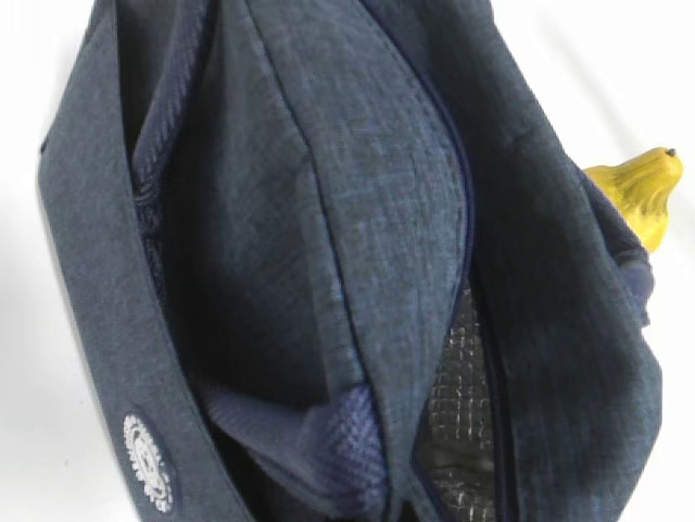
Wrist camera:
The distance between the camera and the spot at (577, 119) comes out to 40.9 centimeters.
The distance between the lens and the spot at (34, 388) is 23.3 centimeters.
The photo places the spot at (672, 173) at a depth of 25.6 centimeters.
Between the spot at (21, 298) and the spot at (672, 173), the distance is 30.5 centimeters.
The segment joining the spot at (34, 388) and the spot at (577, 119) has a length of 39.0 centimeters.
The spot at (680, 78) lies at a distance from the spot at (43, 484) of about 54.6 centimeters.
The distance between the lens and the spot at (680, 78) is 47.3 centimeters.
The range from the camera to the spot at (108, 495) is 23.4 centimeters.
